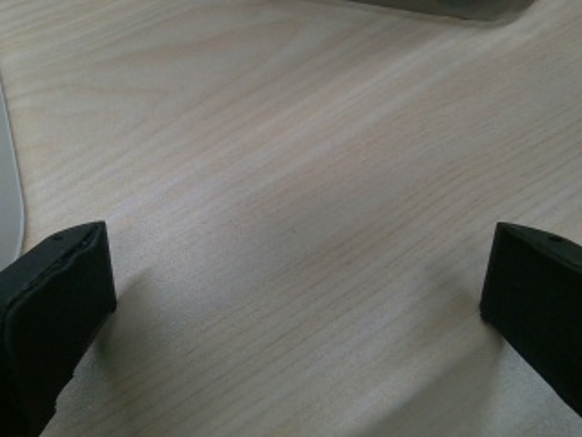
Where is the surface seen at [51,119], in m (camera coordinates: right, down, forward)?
(-0.079, -0.033, 0.124)

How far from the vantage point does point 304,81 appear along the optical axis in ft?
0.44

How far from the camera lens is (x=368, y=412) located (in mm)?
93

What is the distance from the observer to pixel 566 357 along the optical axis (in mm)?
73

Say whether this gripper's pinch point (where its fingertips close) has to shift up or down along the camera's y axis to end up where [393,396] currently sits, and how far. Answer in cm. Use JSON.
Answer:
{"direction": "down", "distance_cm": 3.4}

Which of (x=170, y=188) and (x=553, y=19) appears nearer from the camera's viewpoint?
(x=170, y=188)

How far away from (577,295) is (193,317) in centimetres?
8.0

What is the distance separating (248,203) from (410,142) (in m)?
0.05

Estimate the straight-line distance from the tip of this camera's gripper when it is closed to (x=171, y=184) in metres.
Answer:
0.04

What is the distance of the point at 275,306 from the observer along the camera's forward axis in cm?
10.2

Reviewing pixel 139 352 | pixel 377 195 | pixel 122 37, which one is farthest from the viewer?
pixel 122 37

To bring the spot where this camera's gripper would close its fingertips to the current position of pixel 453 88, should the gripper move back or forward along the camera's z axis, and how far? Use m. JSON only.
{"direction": "forward", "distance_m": 0.023}

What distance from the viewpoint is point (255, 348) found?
97 mm

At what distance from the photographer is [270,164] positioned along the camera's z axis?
120 millimetres

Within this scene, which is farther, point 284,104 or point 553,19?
point 553,19

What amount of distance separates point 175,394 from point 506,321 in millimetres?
75

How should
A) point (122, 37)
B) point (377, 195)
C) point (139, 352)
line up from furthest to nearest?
1. point (122, 37)
2. point (377, 195)
3. point (139, 352)

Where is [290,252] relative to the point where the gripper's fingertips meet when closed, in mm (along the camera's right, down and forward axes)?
(-1, 2, -5)

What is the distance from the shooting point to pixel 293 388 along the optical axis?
0.09 meters

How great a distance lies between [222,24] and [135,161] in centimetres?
6.5

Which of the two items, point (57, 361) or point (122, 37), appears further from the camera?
point (122, 37)

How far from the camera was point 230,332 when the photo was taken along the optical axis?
0.323ft

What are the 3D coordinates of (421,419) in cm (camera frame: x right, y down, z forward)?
(3.0, 4.6, 9.3)

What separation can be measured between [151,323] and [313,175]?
61 mm

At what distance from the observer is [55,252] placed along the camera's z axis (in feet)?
0.23

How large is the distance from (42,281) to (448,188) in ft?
0.35

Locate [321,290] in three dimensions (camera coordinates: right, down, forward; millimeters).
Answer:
(8, 19, 104)
